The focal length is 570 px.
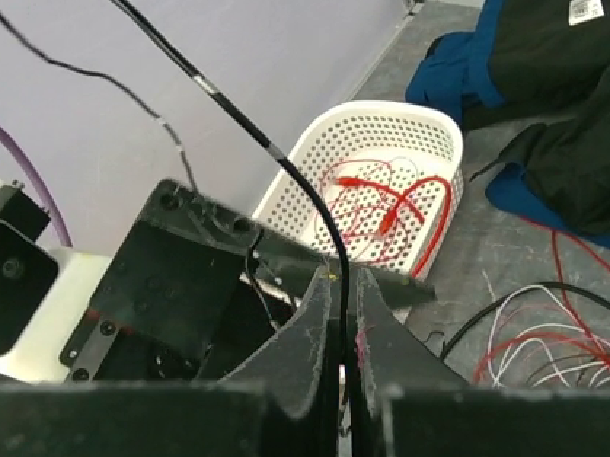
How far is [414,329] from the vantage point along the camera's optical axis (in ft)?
2.10

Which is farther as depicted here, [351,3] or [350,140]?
[351,3]

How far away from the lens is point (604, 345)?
0.53 metres

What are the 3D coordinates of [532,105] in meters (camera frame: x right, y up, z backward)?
(0.265, 0.143, -0.636)

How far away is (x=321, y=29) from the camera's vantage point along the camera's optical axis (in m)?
0.89

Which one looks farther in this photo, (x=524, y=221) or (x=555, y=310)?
(x=524, y=221)

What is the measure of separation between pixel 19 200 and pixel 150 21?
556 millimetres

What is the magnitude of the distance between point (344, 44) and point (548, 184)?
0.51 metres

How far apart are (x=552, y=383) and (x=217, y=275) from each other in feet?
1.40

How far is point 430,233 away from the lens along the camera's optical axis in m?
0.60

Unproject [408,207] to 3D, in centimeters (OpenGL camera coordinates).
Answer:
(13.0, 2.7, -70.7)

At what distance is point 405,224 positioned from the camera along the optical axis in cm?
70.0

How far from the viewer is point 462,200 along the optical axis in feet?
2.26

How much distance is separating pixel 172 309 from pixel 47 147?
0.56 m

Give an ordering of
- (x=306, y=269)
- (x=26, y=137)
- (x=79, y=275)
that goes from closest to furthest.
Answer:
(x=306, y=269) → (x=79, y=275) → (x=26, y=137)

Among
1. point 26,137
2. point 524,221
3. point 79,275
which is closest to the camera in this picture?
point 79,275

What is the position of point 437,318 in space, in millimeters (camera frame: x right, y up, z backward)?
(149, -100, -632)

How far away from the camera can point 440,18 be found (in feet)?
2.89

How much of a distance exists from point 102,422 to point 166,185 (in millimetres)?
217

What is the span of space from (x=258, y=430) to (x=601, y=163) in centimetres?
51.7

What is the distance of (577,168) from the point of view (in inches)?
19.71

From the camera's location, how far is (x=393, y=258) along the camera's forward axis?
687mm

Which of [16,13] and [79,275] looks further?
[16,13]
